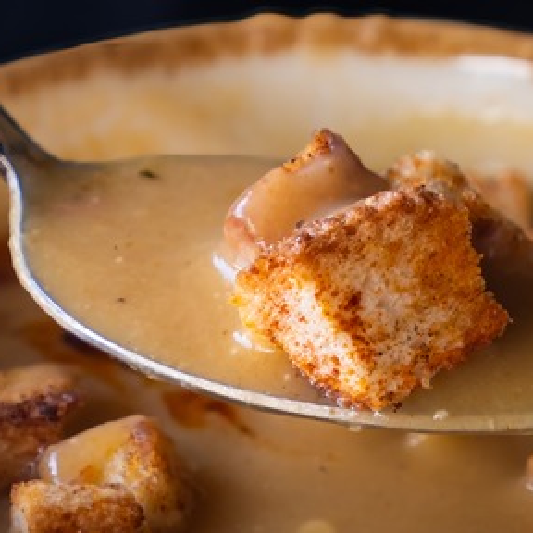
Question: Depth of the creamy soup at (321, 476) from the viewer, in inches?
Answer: Measured from the camera, the creamy soup at (321, 476) is 10 in away.

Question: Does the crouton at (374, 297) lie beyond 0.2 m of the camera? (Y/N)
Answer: Y

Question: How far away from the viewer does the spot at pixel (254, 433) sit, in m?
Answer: The spot at pixel (254, 433) lies at roughly 0.26 m from the camera.

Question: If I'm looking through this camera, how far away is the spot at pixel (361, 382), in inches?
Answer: The z-distance from the camera to the spot at pixel (361, 382) is 9 in.

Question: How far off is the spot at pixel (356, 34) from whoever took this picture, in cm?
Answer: The range from the camera to the spot at pixel (356, 34) is 31 cm.

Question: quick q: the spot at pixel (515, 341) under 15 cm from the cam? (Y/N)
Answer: N

